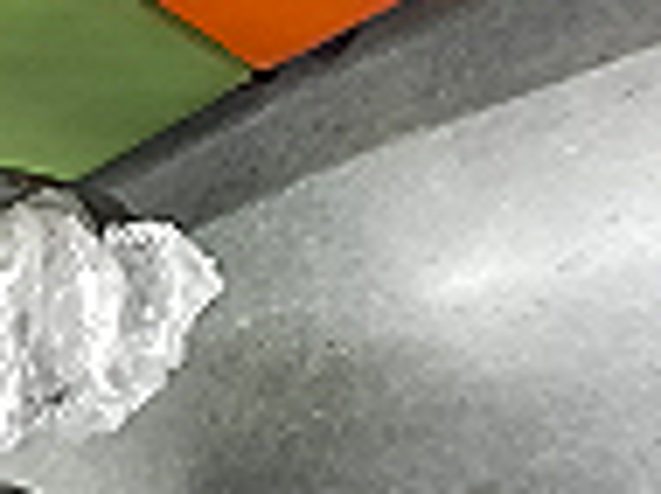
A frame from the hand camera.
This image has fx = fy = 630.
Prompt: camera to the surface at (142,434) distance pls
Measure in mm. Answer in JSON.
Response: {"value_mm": 912}

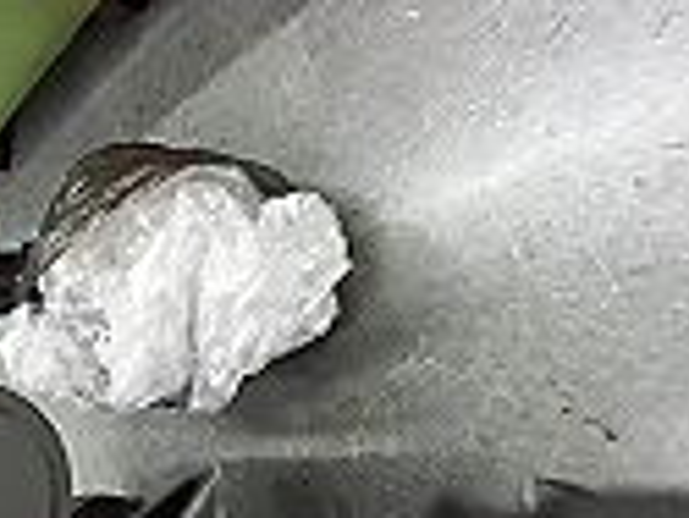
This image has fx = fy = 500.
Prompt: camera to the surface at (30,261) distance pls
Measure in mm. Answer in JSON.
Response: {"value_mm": 422}

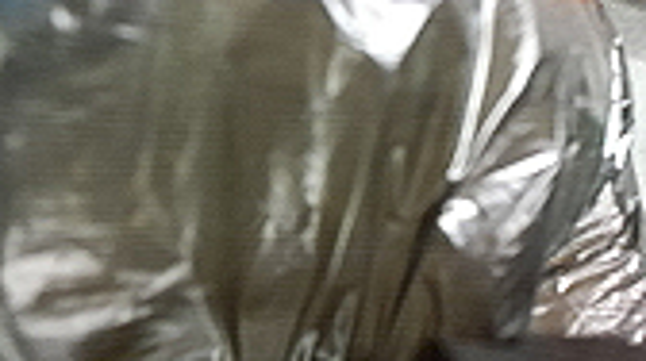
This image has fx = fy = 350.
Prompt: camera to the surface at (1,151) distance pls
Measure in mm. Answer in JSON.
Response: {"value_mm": 80}

